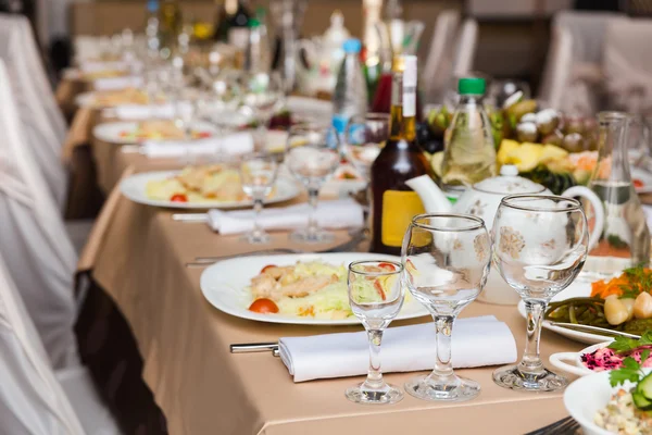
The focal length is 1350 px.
check: width of the wine glass located at (x=538, y=271) < 0.03m?
Answer: no
Along whichever side is longest, how long is the wine glass located at (x=538, y=271)?
Answer: 0.17m
I need the width of the bottle with gold label located at (x=397, y=164).
Answer: 0.06m
